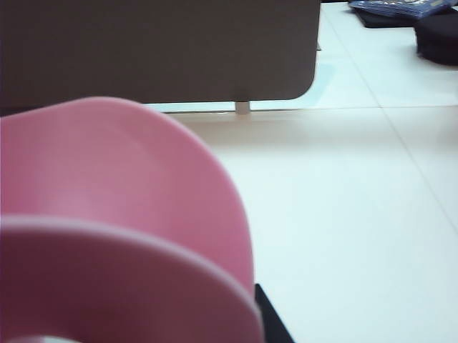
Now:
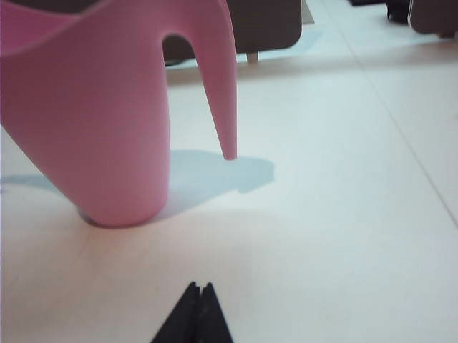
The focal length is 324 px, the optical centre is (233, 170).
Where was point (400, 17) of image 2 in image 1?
[434, 54]
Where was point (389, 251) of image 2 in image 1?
out of view
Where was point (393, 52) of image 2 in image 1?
[442, 116]
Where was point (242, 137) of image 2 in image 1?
hidden
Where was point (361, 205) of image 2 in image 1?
out of view
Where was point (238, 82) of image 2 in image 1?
[222, 153]
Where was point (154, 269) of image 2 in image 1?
out of view
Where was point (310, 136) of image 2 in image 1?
[351, 319]
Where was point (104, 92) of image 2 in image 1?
out of view
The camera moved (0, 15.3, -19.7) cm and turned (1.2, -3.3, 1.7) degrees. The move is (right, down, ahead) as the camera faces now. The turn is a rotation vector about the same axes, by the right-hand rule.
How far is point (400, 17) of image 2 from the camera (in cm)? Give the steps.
In image 1: (434, 54)
Lens distortion: small
Corrected for the turn = (434, 54) rotated by (-1.2, 3.3, -1.7) degrees = (456, 51)
Parallax in x = 456 - 400 = 56 px
Pixels from centre = 456 - 233 = 223 px
Depth = (focal length · move right - pixels from centre · move ahead) / parallax = (324 · 0 - 223 · (-19.7)) / 56 = (0 - (-4393.1)) / 56 = 4393.1 / 56 = 78.4 cm
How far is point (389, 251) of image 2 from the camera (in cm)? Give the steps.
In image 1: out of view, so can't triangulate
Estimated depth ≈ 26.2 cm
